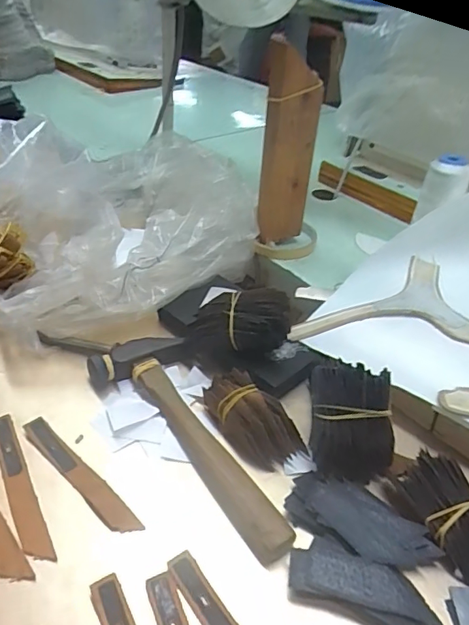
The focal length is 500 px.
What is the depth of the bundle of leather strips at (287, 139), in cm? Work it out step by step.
Edge pixels: (295, 47), (280, 243)
Actual size: about 19.4 cm
Apparent size = sqrt((295 - 280)^2 + (243 - 47)^2) = 197 px
Depth = focal length * actual size / apparent size = 500 * 19.4 / 197 = 49.2 cm
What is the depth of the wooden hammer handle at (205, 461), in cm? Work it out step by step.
Edge pixels: (140, 364), (284, 556)
Actual size: about 17.6 cm
Apparent size = sqrt((284 - 140)^2 + (556 - 364)^2) = 240 px
Depth = focal length * actual size / apparent size = 500 * 17.6 / 240 = 36.7 cm
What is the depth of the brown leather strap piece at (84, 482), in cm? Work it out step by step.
Edge pixels: (30, 421), (131, 531)
Actual size: about 10.6 cm
Apparent size = sqrt((131 - 30)^2 + (531 - 421)^2) = 149 px
Depth = focal length * actual size / apparent size = 500 * 10.6 / 149 = 35.6 cm
